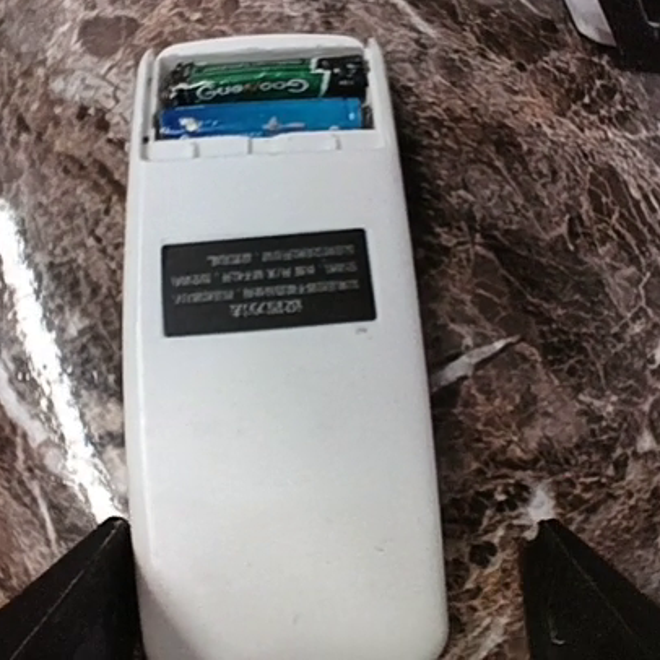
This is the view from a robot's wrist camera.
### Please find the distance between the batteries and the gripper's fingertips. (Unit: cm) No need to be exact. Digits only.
9

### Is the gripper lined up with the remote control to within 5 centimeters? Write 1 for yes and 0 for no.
1

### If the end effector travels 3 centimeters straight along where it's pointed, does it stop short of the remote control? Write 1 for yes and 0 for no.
0

